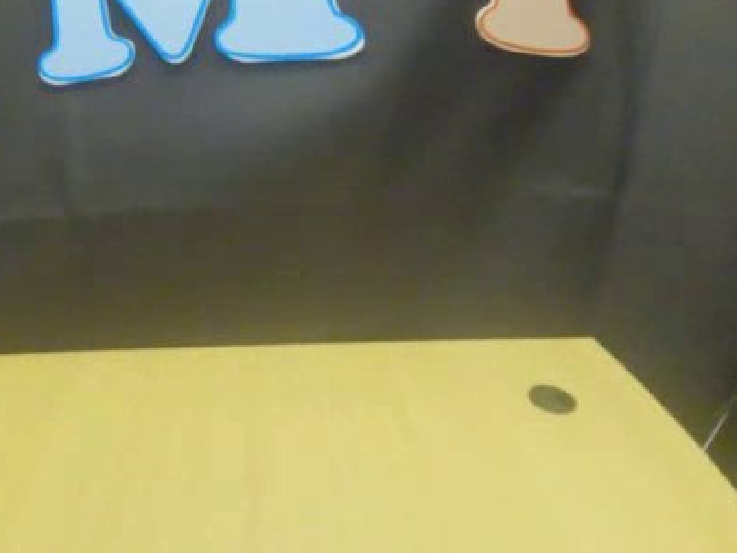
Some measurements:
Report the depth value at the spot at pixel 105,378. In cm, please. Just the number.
59.9
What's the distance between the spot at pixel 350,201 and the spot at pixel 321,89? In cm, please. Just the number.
14.3
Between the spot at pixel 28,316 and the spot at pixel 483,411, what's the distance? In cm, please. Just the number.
56.1
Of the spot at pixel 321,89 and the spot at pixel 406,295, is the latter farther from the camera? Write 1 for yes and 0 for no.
1
